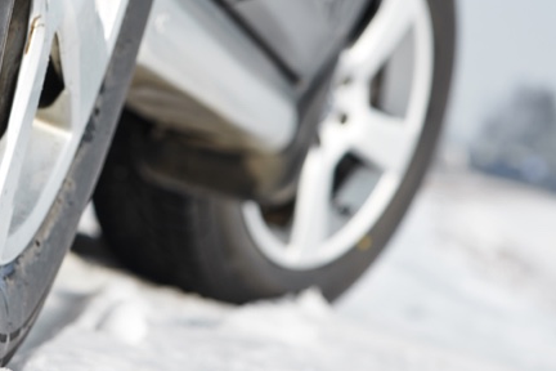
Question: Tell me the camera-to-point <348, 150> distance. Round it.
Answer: 2.3 m

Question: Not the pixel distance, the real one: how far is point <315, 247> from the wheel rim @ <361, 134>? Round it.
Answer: 0.2 m

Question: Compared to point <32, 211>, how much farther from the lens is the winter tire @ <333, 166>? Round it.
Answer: 0.8 m

